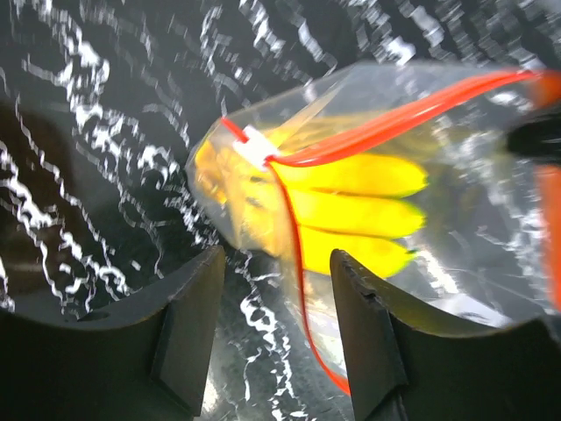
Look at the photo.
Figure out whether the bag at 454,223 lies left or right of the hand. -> right
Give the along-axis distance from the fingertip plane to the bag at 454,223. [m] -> 0.160 m
